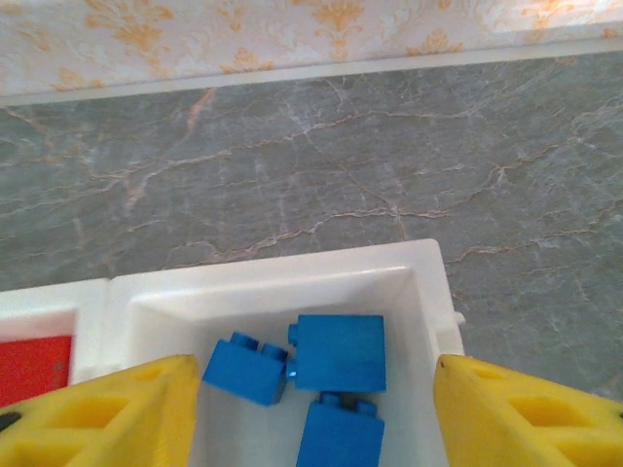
Input: After turning the image 90 degrees clockwise, is the blue lego seen at column 343, row 437 below or above the blue plastic brick seen at column 249, row 374?
a. above
b. below
Output: b
Input: Which way would a fan aimed from the blue plastic brick seen at column 249, row 374 at the blue lego seen at column 343, row 437 push the air, left or right as seen by the camera?
a. right
b. left
Output: a
Input: With a gradient filter shading the lower part of the frame, which of the red block seen at column 33, row 364 or the blue lego seen at column 343, row 437 receives heavier shading?
a. the red block
b. the blue lego
Output: b
